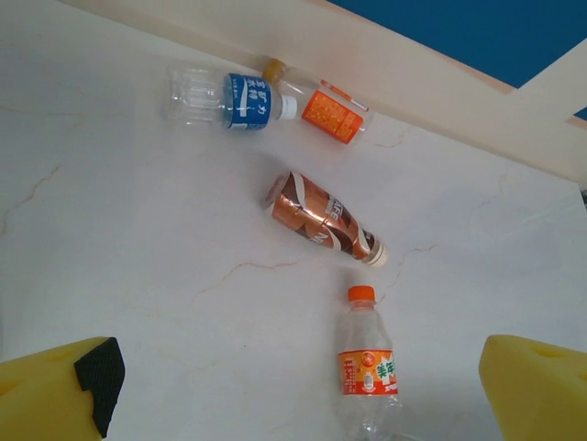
Q: What's the z-distance of the surface at x=473, y=387 from the camera?
[A] 45.7 centimetres [B] 67.6 centimetres
A: [A]
Q: What's the distance from my viewpoint to the surface at x=479, y=282?
[A] 324.4 centimetres [B] 177.4 centimetres [C] 53.1 centimetres [D] 97.1 centimetres
A: [C]
Q: Which sits in front relative to the camera, the surface at x=34, y=302 or the surface at x=525, y=408?
[A] the surface at x=34, y=302 [B] the surface at x=525, y=408
A: [B]
Q: How far off is the surface at x=18, y=170 from whoever took this picture?
[A] 155.2 centimetres [B] 73.5 centimetres [C] 34.8 centimetres [D] 327.8 centimetres
A: [C]
Q: More than 80 centimetres between the camera and the surface at x=20, y=119?
[A] Yes [B] No
A: [B]
